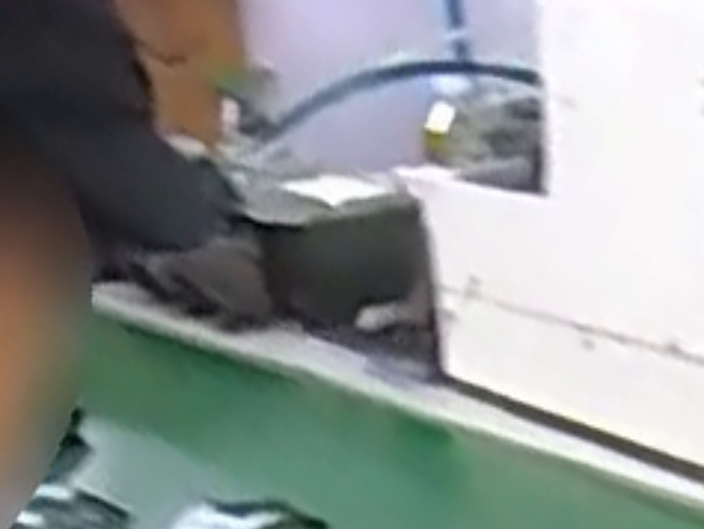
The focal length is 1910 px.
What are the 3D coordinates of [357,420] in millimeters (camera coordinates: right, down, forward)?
(4, 114, 1400)

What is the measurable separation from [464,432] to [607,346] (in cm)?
19.6

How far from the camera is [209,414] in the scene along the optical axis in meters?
1.71

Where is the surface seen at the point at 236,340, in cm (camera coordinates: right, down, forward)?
(-9.3, 6.1, 153.4)

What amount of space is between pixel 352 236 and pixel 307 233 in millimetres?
16

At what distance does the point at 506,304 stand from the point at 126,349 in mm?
522

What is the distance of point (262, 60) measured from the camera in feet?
5.98

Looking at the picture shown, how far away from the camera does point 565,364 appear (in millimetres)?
1166

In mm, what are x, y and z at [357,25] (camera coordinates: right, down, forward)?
(6, -224, 1806)

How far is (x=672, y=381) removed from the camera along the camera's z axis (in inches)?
41.57

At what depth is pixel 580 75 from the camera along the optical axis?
1.10m

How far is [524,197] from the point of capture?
1.20 metres

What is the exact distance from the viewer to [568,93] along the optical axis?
110.3 centimetres

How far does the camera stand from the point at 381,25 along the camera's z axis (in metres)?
1.80

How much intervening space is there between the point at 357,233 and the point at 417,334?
31.36 inches

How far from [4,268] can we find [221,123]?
138.2 cm

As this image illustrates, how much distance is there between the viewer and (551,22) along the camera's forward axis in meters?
1.08

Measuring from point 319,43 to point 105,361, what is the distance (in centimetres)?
37.6
